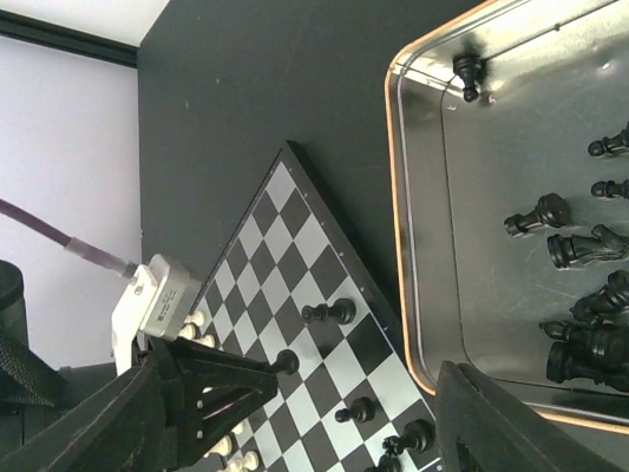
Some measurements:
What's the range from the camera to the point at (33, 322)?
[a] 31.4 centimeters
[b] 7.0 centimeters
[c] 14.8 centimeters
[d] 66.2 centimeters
d
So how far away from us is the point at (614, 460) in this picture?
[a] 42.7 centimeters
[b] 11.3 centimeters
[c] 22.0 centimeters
c
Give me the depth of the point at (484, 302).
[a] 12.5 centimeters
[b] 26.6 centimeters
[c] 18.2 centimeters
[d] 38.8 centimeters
b
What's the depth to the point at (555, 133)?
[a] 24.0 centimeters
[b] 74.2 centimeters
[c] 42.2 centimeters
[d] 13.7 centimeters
a
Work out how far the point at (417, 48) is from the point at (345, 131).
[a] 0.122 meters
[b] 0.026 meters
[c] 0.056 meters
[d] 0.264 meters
a
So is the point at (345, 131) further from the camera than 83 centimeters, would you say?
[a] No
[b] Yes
a
